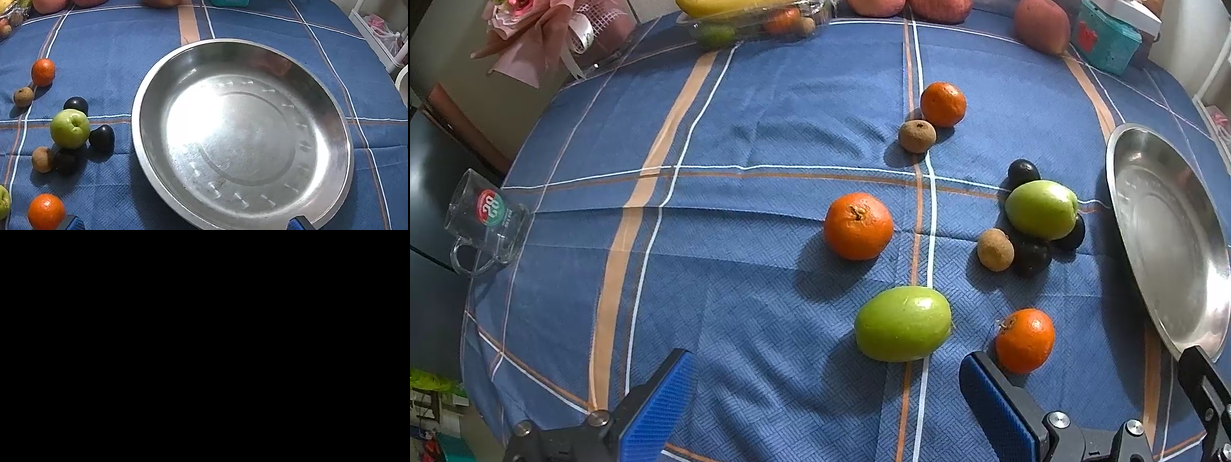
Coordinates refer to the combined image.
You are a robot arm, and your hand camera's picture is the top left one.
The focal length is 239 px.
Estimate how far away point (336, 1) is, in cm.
45.9
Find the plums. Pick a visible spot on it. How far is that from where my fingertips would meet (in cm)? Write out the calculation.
Where the fingertips would meet: at (185, 215), depth ≈ 12.9 cm
Plums: at (101, 139), depth ≈ 21.6 cm
Forward = object depth - fingertip depth = 21.6 - 12.9 = 8.7 cm
Right of the fingertips ≈ -7.9 cm
Down from the fingertips ≈ -4.6 cm
Distance = sqrt(forward^2 + right^2 + down^2) = sqrt(8.7^2 + (-7.9)^2 + (-4.6)^2) = 12.6 cm
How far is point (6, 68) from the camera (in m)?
0.27
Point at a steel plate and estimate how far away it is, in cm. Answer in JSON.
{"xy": [146, 154], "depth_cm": 19.4}
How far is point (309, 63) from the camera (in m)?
0.31
